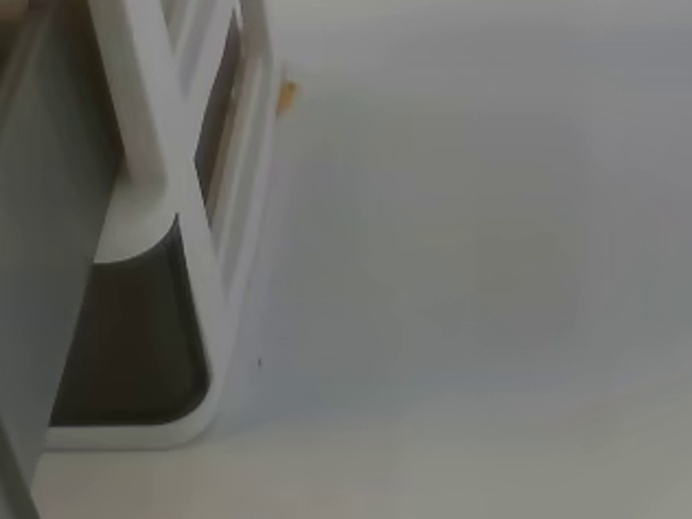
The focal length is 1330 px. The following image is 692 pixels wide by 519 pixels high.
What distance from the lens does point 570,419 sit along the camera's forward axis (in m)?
0.469

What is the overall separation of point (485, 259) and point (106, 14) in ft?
0.677

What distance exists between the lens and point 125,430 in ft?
1.527

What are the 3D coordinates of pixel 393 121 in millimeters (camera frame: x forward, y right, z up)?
(593, 21, 61)

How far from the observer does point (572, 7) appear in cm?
64.7

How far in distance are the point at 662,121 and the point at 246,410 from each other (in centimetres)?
23.5

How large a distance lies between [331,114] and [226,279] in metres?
0.136

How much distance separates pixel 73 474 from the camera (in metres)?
0.464

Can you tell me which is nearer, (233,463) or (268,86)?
(233,463)

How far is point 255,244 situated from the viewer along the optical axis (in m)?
0.542

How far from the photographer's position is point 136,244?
1.358 ft

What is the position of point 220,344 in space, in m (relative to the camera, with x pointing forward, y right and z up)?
(0.477, -0.045, -0.031)

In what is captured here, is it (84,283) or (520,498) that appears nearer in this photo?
(84,283)

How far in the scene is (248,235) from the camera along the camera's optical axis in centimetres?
53.1

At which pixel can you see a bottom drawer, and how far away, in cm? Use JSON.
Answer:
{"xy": [130, 340], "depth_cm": 44.2}

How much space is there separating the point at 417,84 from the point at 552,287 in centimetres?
13.9

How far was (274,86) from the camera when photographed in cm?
60.8

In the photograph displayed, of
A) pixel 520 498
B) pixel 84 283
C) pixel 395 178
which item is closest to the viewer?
pixel 84 283
